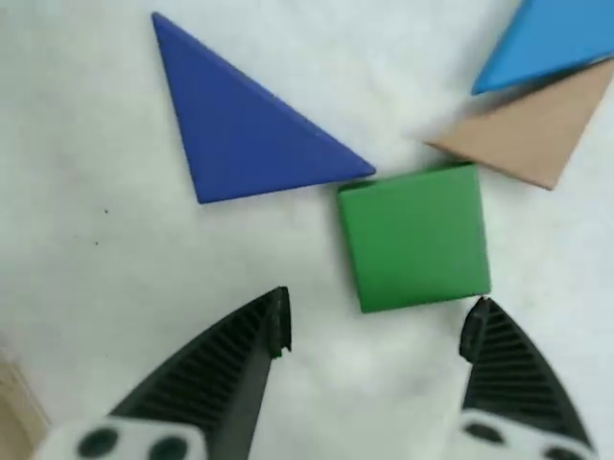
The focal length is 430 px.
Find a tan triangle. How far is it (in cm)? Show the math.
Location: (528, 138)
Opposite edges: (519, 98), (555, 184)
Size in pixels = sqrt((555 - 519)^2 + (184 - 98)^2) = 93 px
Actual size ≈ 2.2 cm
Distance from the camera = focal length * actual size / size in pixels = 430 * 2.2 / 93 = 10.2 cm
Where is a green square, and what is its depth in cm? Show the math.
Location: (413, 225)
Opposite edges: (350, 251), (482, 227)
Size in pixels = sqrt((482 - 350)^2 + (251 - 227)^2) = 134 px
Actual size ≈ 3.4 cm
Distance from the camera = focal length * actual size / size in pixels = 430 * 3.4 / 134 = 10.9 cm
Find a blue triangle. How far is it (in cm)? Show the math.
Location: (247, 144)
Opposite edges: (194, 189), (265, 90)
Size in pixels = sqrt((265 - 194)^2 + (189 - 90)^2) = 122 px
Actual size ≈ 3.1 cm
Distance from the camera = focal length * actual size / size in pixels = 430 * 3.1 / 122 = 10.9 cm
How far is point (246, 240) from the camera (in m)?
0.12
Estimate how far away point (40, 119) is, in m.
0.12
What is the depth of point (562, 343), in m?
0.12
